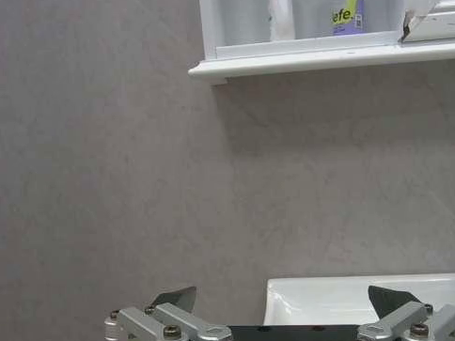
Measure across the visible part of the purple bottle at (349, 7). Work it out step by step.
Physical size ≈ 4.2 cm
Endpoints: (333, 7), (363, 7)
Size in the image = 363 − 333 = 30 px
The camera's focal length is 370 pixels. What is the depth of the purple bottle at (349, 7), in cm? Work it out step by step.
Depth = focal length × physical size / size in the image = 370 × 4.2 / 30 = 51.8 cm
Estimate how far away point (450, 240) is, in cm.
67.2
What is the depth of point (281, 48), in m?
0.530
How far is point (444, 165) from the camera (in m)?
0.641
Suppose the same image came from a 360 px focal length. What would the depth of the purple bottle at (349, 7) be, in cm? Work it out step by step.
Depth = focal length × physical size / size in the image = 360 × 4.2 / 30 = 50.4 cm
